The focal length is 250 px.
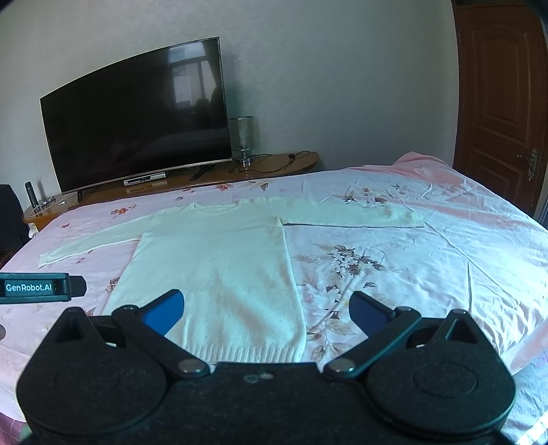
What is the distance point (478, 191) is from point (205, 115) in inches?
49.55

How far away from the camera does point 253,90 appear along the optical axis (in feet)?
4.45

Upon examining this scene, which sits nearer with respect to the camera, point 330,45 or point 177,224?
point 177,224

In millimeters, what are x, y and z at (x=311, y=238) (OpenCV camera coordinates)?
(95, 13, 572)

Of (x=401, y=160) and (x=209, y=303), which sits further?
(x=401, y=160)

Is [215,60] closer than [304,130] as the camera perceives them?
Yes

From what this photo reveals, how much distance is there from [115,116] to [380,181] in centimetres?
134.9

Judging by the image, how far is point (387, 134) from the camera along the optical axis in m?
1.53

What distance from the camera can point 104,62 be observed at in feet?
3.63

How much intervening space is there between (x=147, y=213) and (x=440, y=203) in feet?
3.07

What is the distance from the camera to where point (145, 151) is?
1240 millimetres

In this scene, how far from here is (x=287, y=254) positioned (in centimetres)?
52.1

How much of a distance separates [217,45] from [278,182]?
80.2 cm

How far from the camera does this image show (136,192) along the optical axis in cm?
127.7

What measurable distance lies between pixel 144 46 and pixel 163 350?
5.734ft

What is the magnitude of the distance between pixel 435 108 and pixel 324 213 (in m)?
1.58

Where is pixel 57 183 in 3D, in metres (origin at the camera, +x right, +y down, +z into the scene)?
(-1.685, -0.393, 1.467)

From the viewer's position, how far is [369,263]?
0.48 metres

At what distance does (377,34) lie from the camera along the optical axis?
3.873 ft

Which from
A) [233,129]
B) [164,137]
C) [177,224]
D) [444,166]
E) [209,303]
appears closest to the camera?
[209,303]

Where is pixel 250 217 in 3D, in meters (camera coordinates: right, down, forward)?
(-0.050, -0.042, 0.680)

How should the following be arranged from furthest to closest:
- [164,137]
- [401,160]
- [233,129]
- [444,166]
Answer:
1. [233,129]
2. [164,137]
3. [401,160]
4. [444,166]

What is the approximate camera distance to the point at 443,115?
4.755 ft
